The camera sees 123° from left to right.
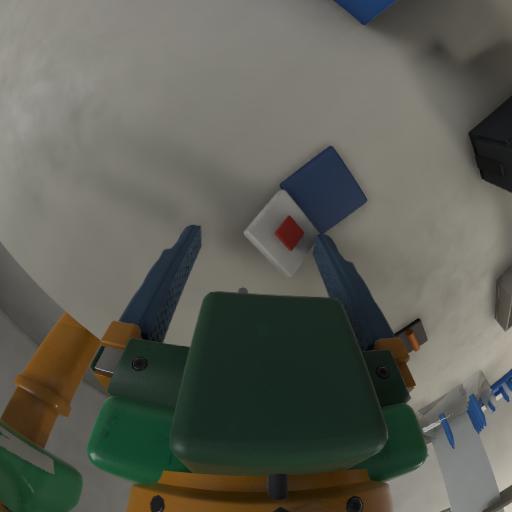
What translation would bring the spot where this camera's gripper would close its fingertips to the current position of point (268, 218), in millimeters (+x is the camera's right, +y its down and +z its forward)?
(6, -13, -16)

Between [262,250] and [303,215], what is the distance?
0.041m

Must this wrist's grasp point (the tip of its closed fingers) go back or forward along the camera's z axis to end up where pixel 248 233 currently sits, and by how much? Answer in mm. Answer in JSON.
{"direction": "back", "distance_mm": 22}

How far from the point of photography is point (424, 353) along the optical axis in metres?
0.277

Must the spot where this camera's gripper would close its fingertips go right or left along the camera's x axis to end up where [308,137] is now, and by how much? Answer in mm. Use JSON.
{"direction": "right", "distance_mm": 34}

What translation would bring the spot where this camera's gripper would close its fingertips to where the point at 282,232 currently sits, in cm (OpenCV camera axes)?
(1.6, -0.4, -1.4)

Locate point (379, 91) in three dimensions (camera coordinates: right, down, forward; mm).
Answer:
(89, -118, 127)

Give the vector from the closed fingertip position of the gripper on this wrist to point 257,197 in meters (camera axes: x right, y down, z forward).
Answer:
(-0.001, -0.031, 0.002)

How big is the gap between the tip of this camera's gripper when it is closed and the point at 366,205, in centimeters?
9.0

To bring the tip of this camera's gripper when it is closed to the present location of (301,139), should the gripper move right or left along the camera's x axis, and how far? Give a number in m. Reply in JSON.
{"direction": "right", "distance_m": 0.030}

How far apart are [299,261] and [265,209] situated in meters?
0.044

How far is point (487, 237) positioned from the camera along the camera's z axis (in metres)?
0.181

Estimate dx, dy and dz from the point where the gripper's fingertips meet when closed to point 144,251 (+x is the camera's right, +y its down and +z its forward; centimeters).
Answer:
(-9.9, 0.7, 2.5)

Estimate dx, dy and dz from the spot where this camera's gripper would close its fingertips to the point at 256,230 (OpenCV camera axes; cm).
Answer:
(-0.1, -0.5, -2.0)

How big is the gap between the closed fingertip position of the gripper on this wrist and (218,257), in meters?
0.044

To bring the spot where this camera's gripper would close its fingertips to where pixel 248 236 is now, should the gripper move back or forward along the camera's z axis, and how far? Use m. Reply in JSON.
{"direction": "back", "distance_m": 0.019}

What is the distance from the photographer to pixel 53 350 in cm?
37.5

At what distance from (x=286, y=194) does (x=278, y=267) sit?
5.0cm

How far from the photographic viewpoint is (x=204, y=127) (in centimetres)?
14.5

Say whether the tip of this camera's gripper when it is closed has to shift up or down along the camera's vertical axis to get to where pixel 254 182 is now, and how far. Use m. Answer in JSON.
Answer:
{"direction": "up", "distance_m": 0.041}
